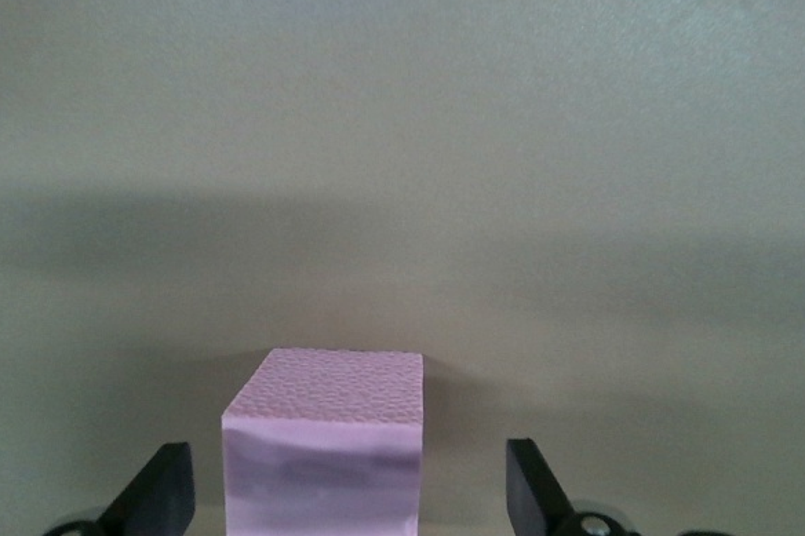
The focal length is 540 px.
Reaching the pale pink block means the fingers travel 0.007m to the left, 0.012m up and 0.014m back.
